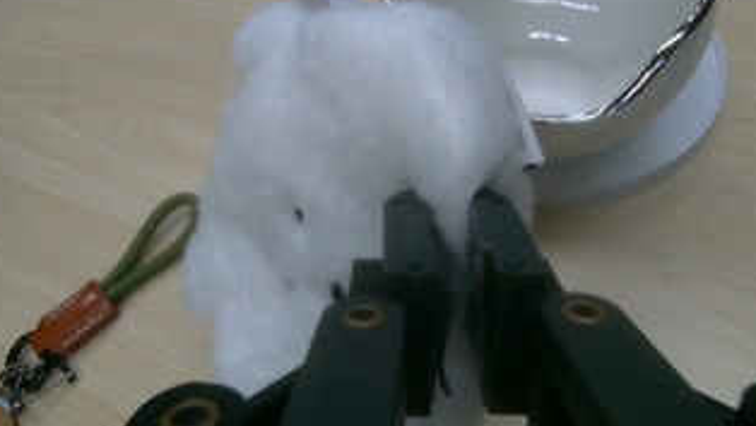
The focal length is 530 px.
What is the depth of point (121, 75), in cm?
36.0
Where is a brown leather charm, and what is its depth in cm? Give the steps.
Pixel: (73, 321)
Opposite edges: (57, 305), (84, 340)
Apparent size = sqrt((84 - 57)**2 + (340 - 305)**2) = 44 px
Physical size ~ 2.2 cm
Distance from the camera = focal length * physical size / apparent size = 530 * 2.2 / 44 = 26.5 cm
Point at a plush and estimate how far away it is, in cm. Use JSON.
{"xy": [369, 114], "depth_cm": 11.6}
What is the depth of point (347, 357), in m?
0.062
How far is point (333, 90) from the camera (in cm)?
12.3
